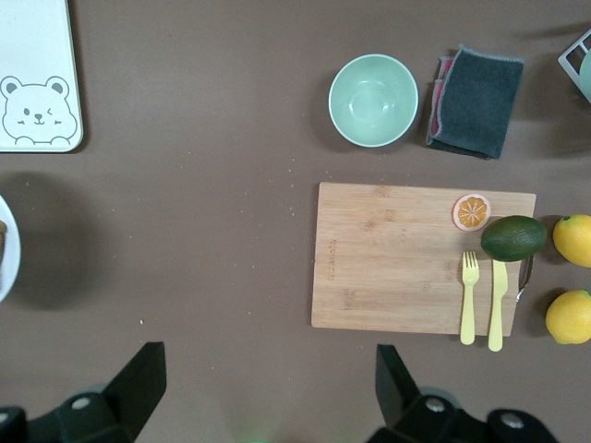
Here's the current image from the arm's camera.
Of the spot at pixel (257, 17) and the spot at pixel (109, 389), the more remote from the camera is the spot at pixel (257, 17).
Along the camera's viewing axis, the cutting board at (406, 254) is 55.8cm out.
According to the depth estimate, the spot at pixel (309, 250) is 57.6cm from the camera.
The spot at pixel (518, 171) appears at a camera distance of 54.2cm.
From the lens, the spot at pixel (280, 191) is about 55.9cm away.
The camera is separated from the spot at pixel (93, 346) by 62.2cm.
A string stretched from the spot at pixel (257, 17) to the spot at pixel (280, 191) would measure 25.4cm.
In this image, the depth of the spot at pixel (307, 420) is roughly 64.0cm.
